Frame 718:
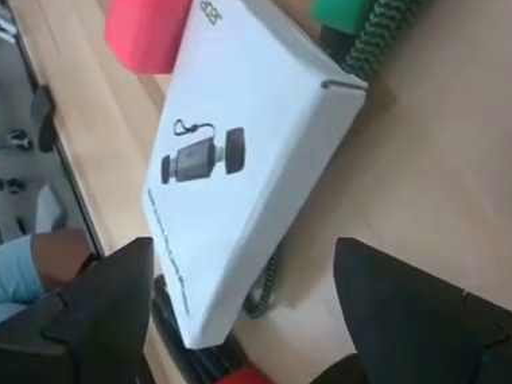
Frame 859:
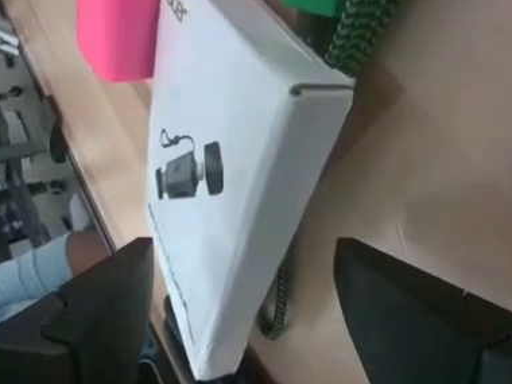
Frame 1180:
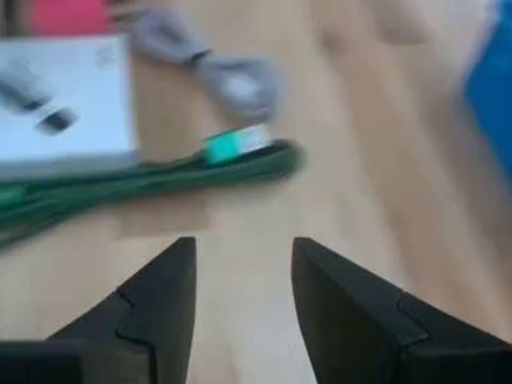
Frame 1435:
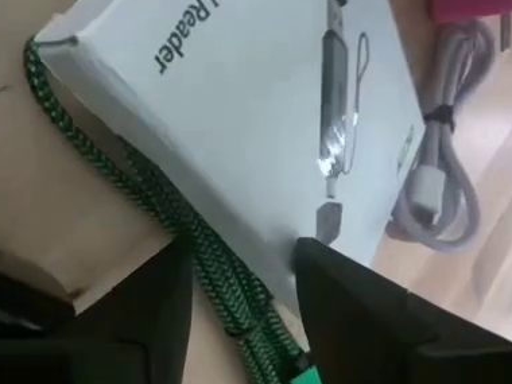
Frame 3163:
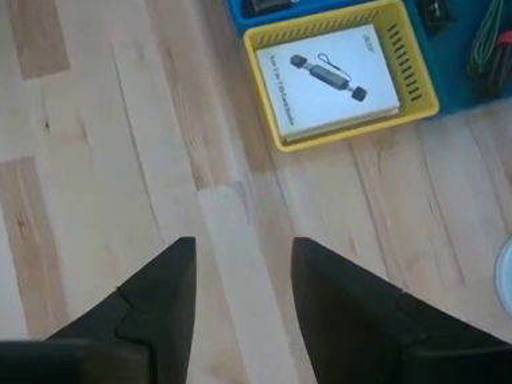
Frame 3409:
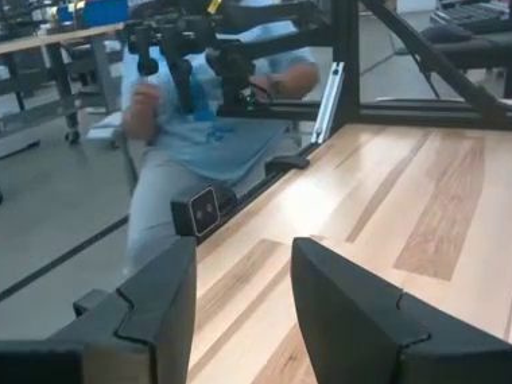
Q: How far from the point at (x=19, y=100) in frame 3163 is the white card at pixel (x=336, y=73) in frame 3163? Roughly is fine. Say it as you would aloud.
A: Thirty centimetres.
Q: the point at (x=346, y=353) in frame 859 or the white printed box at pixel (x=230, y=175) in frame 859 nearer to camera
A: The white printed box at pixel (x=230, y=175) in frame 859.
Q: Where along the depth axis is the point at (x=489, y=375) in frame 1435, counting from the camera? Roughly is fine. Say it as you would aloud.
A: Five centimetres.
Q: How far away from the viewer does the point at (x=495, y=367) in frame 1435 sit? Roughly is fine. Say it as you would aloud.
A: Five centimetres.
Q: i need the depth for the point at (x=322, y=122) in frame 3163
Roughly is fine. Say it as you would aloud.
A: Forty centimetres.
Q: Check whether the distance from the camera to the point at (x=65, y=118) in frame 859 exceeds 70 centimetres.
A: No.
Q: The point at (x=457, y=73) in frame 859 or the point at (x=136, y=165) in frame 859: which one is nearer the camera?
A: The point at (x=457, y=73) in frame 859.
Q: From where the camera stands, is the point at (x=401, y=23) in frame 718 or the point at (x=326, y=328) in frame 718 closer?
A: The point at (x=401, y=23) in frame 718.
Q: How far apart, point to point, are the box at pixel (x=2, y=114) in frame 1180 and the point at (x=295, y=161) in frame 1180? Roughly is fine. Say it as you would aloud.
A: Fifteen centimetres.
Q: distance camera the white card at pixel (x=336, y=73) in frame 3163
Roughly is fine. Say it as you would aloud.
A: Forty-one centimetres.
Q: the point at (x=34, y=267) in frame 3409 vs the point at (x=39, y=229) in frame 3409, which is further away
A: The point at (x=39, y=229) in frame 3409.
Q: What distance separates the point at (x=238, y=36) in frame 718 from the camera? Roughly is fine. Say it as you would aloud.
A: Thirteen centimetres.
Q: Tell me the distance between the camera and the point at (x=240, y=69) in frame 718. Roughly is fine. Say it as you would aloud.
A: Thirteen centimetres.
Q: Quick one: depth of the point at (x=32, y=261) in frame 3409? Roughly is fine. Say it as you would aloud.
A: One hundred ninety-three centimetres.
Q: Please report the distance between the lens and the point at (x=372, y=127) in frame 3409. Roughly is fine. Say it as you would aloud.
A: Seventy-six centimetres.
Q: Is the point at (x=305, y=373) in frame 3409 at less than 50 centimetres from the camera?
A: Yes.
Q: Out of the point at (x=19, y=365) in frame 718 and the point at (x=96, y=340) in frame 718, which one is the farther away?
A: The point at (x=96, y=340) in frame 718.
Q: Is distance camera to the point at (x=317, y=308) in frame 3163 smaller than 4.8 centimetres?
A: No.
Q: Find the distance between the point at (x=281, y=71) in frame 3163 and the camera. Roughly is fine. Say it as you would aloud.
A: Forty centimetres.
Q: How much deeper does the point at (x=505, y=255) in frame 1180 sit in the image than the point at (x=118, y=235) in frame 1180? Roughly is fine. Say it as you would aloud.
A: Four centimetres.
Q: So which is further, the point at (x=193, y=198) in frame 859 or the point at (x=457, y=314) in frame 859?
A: The point at (x=193, y=198) in frame 859.
